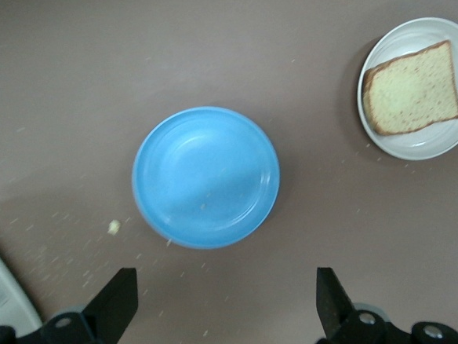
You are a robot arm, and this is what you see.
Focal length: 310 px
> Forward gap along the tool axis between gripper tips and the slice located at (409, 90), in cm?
approx. 28cm
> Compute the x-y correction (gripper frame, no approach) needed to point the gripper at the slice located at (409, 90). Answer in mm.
right by 243mm, up by 136mm
